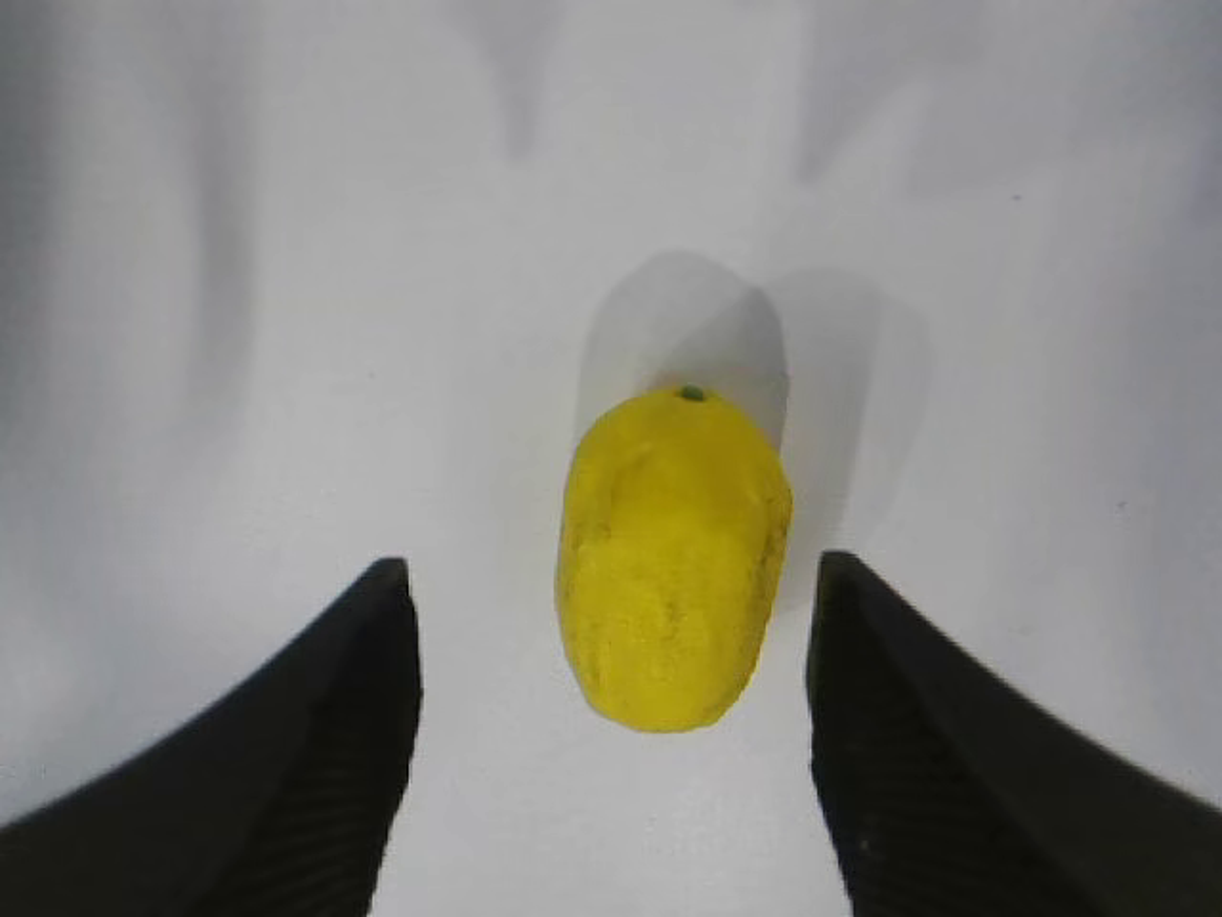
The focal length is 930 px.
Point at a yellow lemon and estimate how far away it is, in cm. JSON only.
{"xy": [676, 495], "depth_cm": 16.3}
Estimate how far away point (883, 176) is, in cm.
18.6
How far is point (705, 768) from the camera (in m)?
0.22
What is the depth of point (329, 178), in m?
0.20
